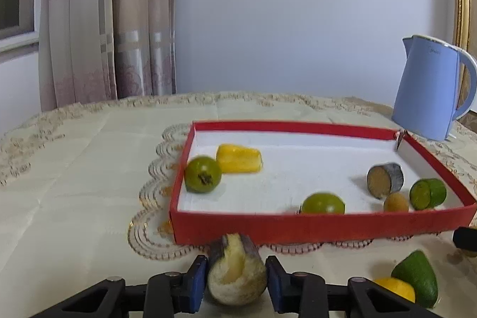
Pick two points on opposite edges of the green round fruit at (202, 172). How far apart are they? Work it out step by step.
Physical span ≈ 3.4 cm
Opposite edges: (202, 155), (202, 192)
Span in the image = 192 - 155 = 37 px
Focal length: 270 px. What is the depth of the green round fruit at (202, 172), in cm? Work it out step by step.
Distance from the camera = focal length · physical span / span in the image = 270 · 3.4 / 37 = 24.8 cm
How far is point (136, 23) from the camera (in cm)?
70.0
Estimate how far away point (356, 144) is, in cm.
34.9
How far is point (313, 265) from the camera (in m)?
0.186
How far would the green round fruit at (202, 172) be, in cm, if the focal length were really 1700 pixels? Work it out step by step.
Distance from the camera = focal length · physical span / span in the image = 1700 · 3.4 / 37 = 156.2 cm
